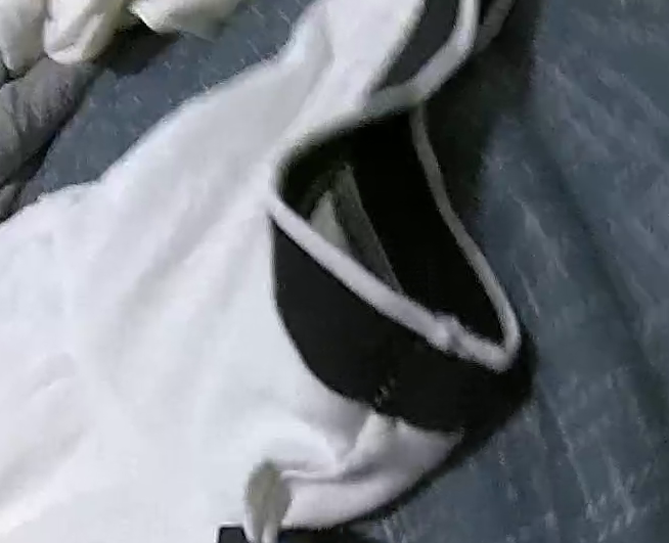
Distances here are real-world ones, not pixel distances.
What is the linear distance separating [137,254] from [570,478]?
131mm

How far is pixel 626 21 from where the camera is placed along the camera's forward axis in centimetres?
12.7

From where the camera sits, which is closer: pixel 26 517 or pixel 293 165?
pixel 293 165

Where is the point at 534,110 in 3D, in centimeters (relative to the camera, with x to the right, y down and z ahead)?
(4.5, -3.7, 13.3)

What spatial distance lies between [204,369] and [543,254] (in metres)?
0.080

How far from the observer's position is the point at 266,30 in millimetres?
218

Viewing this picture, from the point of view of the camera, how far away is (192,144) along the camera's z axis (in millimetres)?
177

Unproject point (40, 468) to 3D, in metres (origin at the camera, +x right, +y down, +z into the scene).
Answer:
(-0.090, 0.058, 0.170)

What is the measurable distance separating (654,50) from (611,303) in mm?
60

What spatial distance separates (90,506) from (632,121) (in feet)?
0.534

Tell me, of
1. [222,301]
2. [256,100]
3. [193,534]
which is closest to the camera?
[193,534]

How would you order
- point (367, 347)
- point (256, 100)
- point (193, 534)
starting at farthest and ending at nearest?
point (256, 100) > point (193, 534) > point (367, 347)

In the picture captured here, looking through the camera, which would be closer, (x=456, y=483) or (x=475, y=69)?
(x=456, y=483)

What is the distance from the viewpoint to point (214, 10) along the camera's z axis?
231mm

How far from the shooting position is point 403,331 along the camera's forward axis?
9.7cm

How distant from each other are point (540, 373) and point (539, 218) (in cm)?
3.2

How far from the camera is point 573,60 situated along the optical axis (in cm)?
13.2

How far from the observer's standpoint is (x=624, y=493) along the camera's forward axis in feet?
0.293

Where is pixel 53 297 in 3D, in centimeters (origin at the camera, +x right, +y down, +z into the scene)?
(-9.7, 0.7, 20.2)

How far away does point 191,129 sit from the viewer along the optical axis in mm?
179

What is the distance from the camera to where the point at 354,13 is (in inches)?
6.37

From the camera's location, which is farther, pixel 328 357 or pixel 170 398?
pixel 170 398

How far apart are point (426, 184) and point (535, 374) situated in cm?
4.0
